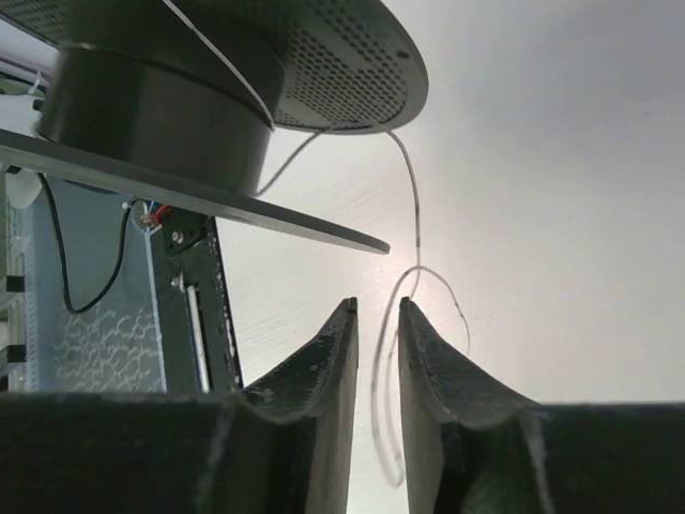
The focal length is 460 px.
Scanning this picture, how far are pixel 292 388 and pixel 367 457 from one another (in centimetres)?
32.5

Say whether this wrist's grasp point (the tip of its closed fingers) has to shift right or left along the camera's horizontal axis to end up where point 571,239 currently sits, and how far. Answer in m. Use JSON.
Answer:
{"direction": "right", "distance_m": 0.140}

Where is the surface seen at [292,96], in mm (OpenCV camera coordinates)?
(-22, -71, 206)

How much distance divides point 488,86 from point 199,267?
36.3cm

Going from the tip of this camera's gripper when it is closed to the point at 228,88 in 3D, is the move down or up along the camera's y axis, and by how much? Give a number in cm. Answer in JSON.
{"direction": "up", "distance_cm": 7.6}

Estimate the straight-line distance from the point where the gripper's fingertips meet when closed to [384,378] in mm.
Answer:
237

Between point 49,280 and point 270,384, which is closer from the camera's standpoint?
point 270,384

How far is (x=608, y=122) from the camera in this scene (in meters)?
0.286

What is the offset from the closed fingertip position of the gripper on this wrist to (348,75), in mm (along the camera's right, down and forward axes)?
(-9, -85, 25)

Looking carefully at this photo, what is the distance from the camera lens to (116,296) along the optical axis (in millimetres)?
641

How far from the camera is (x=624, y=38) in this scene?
0.285 m

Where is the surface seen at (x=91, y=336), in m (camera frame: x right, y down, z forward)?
(-0.349, 0.112, 0.673)

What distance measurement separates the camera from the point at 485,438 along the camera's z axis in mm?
40

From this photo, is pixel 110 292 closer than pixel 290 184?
No

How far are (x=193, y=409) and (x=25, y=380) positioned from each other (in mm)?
933

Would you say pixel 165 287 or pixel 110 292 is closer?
pixel 165 287

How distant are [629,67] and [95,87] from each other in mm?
301

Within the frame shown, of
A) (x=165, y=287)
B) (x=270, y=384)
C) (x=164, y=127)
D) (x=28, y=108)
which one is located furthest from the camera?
(x=165, y=287)

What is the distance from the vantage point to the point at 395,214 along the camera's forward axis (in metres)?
0.382

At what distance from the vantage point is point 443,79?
1.204 ft

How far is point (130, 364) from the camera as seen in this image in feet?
1.972

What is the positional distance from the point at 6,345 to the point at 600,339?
89.0 cm

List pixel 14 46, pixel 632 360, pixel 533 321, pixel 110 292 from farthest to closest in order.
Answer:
pixel 14 46
pixel 110 292
pixel 533 321
pixel 632 360

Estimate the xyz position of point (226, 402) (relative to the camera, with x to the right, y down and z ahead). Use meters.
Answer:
(-0.009, 0.011, 0.035)

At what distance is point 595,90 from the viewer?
0.293 metres

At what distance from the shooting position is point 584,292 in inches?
11.17

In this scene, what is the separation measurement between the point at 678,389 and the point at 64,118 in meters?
0.320
